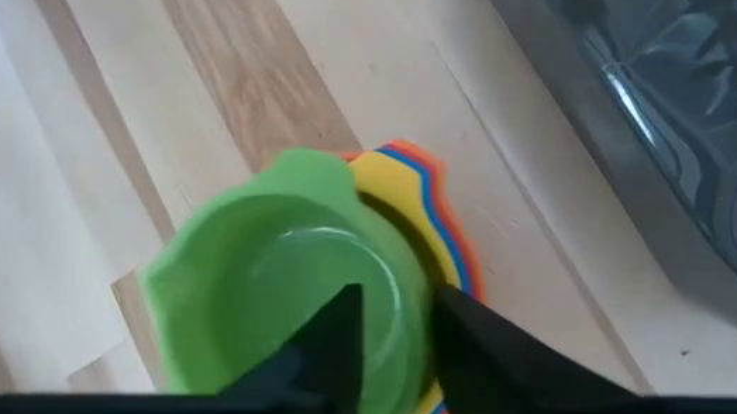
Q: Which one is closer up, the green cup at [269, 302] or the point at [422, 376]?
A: The point at [422, 376].
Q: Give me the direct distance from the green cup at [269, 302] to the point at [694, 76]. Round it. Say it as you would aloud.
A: Fifteen centimetres.
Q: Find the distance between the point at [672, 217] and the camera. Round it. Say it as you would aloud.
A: Fifteen centimetres.
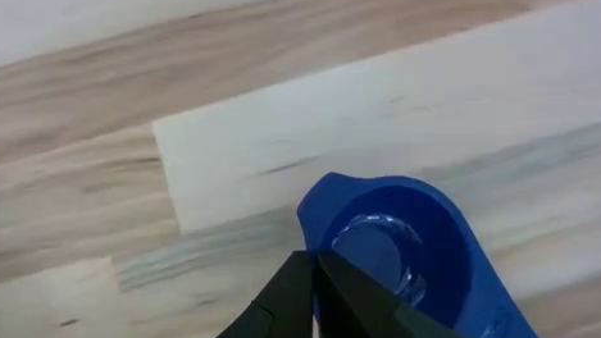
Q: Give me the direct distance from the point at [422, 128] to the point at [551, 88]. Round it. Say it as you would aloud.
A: Four centimetres.
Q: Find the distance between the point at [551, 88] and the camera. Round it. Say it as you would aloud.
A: Fourteen centimetres.
